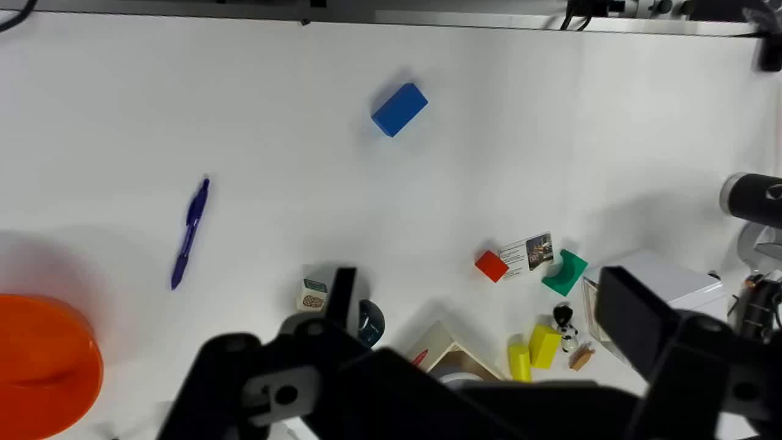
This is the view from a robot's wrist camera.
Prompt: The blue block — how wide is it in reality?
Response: Maybe 34 millimetres.

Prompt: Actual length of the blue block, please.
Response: 63 millimetres end to end.

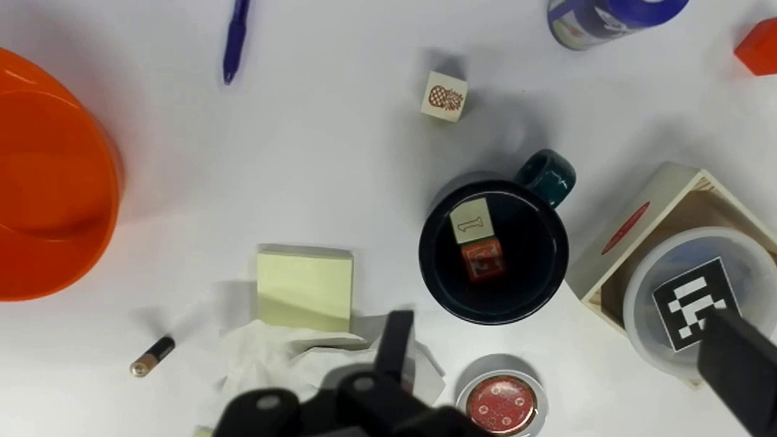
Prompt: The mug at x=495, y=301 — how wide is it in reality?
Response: Maybe 101 millimetres.

